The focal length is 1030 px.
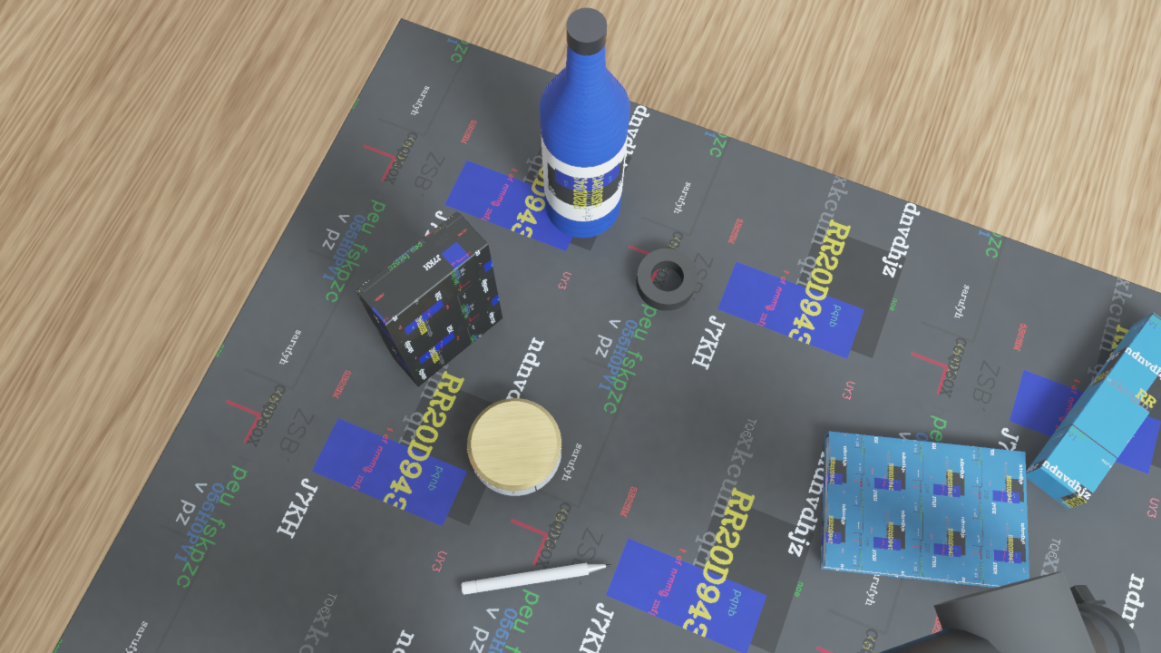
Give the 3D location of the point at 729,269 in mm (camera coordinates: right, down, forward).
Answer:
(147, -56, 1017)

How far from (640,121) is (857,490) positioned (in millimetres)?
431

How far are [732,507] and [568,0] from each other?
4.433 ft

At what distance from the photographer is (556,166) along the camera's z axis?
0.901 metres

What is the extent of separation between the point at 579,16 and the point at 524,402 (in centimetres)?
35.1

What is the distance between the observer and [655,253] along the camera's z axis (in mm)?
1001

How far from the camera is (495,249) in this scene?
3.353ft

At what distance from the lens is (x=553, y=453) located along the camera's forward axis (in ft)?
3.023

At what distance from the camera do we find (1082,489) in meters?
0.912

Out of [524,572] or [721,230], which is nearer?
[524,572]

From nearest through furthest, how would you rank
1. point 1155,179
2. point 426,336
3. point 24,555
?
point 426,336 < point 24,555 < point 1155,179

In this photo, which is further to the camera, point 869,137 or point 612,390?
point 869,137

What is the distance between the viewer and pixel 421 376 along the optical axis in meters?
0.958

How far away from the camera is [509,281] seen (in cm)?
101.1

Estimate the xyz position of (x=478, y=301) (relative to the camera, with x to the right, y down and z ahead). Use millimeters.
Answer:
(-91, -22, 913)

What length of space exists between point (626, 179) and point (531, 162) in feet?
0.325

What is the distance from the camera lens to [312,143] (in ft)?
6.267

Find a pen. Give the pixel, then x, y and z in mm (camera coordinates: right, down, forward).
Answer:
(531,578), at (-44, 223, 910)
